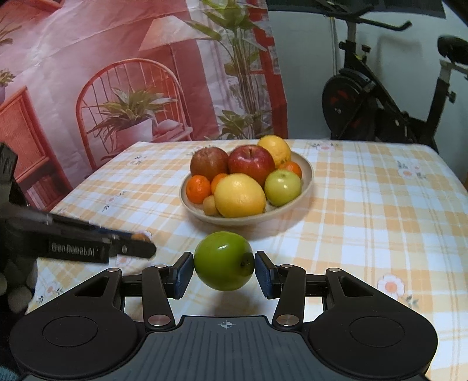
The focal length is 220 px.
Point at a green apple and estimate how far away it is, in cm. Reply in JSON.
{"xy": [223, 258], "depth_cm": 12.8}
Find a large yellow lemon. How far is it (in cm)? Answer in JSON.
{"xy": [239, 196], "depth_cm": 24.4}
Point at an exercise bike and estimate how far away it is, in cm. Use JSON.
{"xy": [359, 110], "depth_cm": 97.2}
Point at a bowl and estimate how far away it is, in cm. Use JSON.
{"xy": [270, 213], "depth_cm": 23.6}
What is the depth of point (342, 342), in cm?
4.3
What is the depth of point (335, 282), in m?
0.076
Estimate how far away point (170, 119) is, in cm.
77.9
